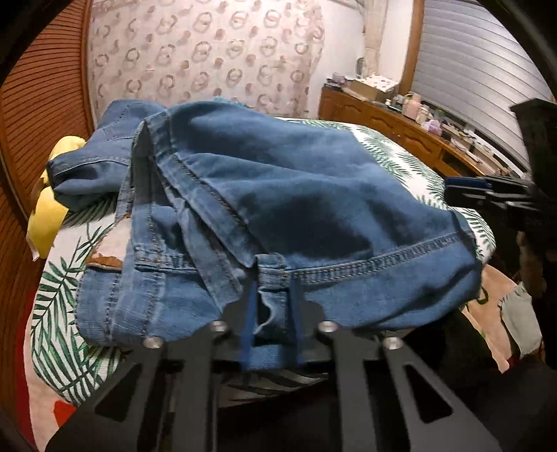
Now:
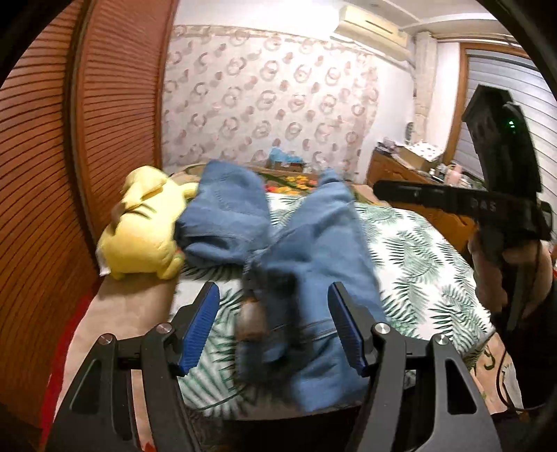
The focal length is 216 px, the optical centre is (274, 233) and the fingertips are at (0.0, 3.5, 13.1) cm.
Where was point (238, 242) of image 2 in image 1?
[110, 165]
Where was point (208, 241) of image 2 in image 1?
[77, 175]
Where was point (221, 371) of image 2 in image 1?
[74, 337]
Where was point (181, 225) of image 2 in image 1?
[50, 166]
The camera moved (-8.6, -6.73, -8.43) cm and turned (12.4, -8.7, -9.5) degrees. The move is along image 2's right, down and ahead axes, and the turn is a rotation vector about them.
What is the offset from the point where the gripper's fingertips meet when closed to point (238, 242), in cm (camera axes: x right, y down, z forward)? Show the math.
In image 1: (110, 165)
Lens distortion: too large to triangulate
Estimated depth ≈ 28.9 cm
Right of the camera ≈ -4.7 cm
Down from the camera ≈ 1.3 cm
Offset = (right, down, depth) − fingertips = (-4.7, 1.3, 28.9) − (0.0, 3.5, 13.1) = (-4.7, -2.2, 15.8) cm
Between the fingers? no
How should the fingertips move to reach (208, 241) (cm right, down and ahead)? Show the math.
In image 1: (77, 175)
Lens distortion: too large to triangulate
Estimated depth ≈ 27.7 cm
Right of the camera ≈ -8.7 cm
Down from the camera ≈ 1.1 cm
Offset = (right, down, depth) − fingertips = (-8.7, 1.1, 27.7) − (0.0, 3.5, 13.1) = (-8.7, -2.4, 14.6) cm
Between the fingers? no
